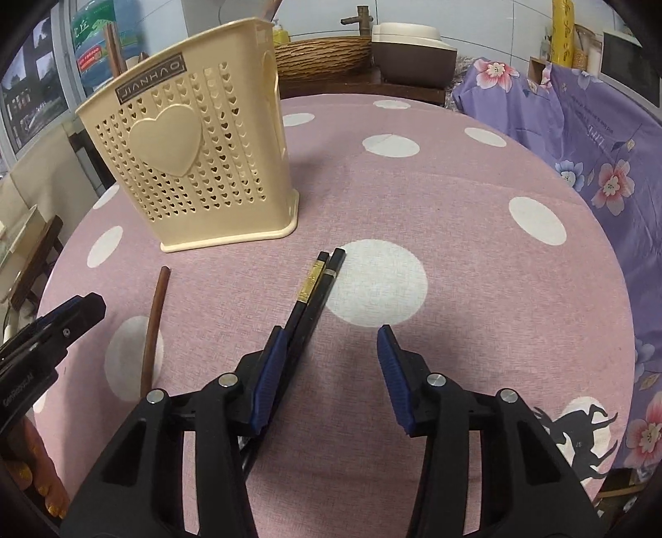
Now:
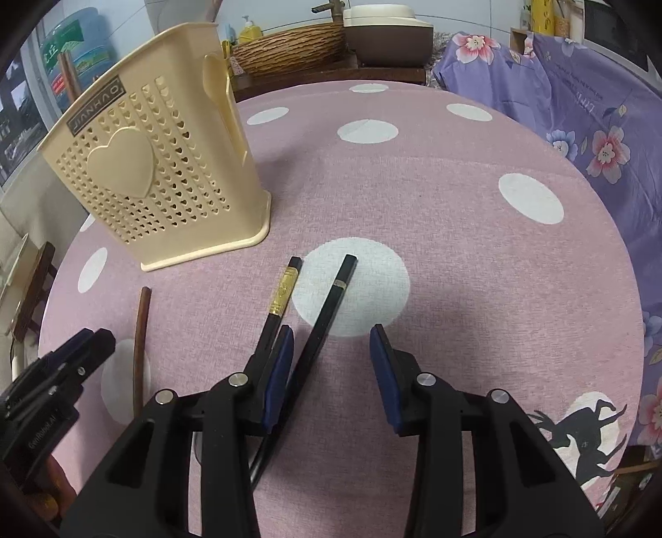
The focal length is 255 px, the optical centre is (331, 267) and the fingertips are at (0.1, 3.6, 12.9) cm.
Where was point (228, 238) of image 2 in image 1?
[257, 227]
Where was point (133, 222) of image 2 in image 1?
[164, 200]
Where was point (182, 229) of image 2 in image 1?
[213, 213]
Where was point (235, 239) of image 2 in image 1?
[263, 229]
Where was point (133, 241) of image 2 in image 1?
[158, 219]
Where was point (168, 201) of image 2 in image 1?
[205, 184]
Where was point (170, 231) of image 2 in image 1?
[200, 214]
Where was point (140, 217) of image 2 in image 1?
[172, 196]
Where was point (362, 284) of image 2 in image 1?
[384, 281]
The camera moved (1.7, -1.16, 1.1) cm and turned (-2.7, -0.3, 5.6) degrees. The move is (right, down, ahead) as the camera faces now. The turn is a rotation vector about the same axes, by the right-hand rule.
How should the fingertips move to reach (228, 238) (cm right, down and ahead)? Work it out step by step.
Match in image 1: (257, 227)
Lens distortion: too large to triangulate
Depth ~ 17.6 cm
Right of the camera ~ -7.6 cm
Down from the camera ~ -2.1 cm
From the fingertips = (right, down, depth) - fingertips = (-7.6, -2.1, 17.6) - (0.1, 3.6, 12.9) = (-7.7, -5.7, 4.7) cm
Would closing now pinch that exact spot? no
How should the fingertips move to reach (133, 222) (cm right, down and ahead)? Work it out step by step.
Match in image 1: (164, 200)
Lens distortion: too large to triangulate
Depth ~ 14.6 cm
Right of the camera ~ -14.8 cm
Down from the camera ~ -3.3 cm
From the fingertips = (right, down, depth) - fingertips = (-14.8, -3.3, 14.6) - (0.1, 3.6, 12.9) = (-14.9, -6.9, 1.7) cm
Would closing now pinch that exact spot? no
